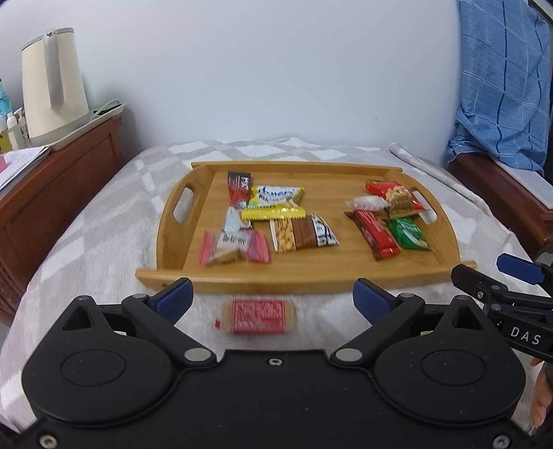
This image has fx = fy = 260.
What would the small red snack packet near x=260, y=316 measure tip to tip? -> 6.8 cm
